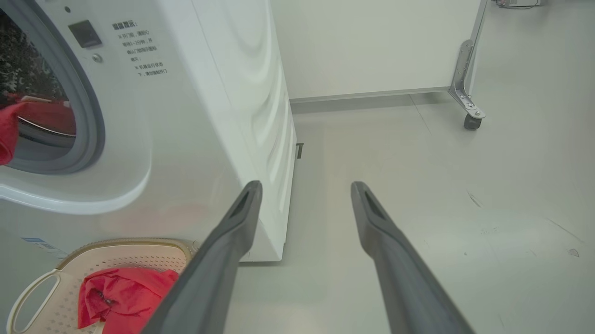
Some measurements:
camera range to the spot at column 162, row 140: 10 inches.
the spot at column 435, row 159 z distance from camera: 25 inches.
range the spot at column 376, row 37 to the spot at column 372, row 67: 4 inches.
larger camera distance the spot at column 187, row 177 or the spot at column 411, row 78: The spot at column 411, row 78.
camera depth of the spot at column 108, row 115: 10 inches.
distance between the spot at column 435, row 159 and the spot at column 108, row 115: 29 inches.
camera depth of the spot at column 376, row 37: 27 inches.
